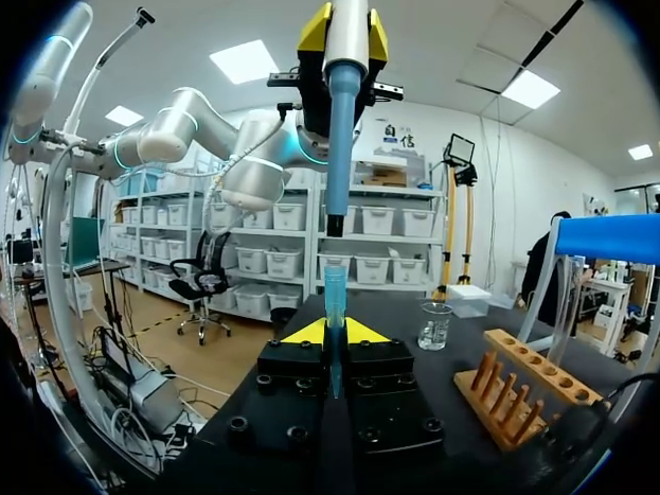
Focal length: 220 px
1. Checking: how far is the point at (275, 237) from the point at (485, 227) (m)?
2.42 m
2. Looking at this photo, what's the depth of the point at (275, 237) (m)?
2.40 m
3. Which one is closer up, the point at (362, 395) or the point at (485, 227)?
the point at (362, 395)
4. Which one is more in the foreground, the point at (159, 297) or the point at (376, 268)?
the point at (376, 268)
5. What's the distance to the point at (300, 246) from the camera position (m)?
2.35 m
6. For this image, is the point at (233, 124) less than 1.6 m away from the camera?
no
